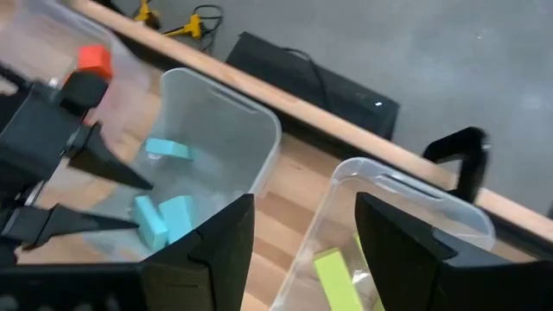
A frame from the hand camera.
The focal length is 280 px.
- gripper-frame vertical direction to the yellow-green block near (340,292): down
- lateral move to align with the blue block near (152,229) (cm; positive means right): -15.1
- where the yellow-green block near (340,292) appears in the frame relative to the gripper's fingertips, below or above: below
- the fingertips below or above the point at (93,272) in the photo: above
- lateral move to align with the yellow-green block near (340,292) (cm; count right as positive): +4.8
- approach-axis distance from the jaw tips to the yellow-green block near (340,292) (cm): 11.7
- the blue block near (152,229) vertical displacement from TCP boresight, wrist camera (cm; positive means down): +12.4
